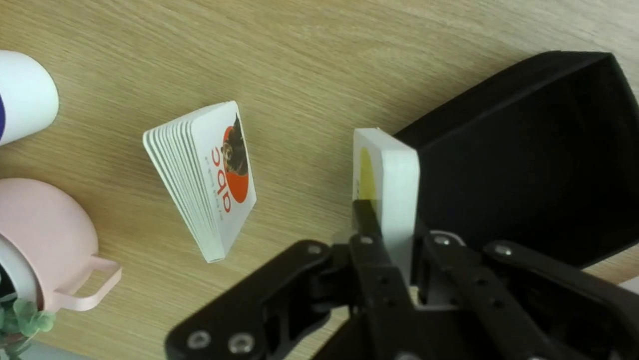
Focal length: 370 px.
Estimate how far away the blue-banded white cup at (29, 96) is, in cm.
28.6
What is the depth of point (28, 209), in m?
0.284
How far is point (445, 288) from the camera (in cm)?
10.7
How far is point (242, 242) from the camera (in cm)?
34.7
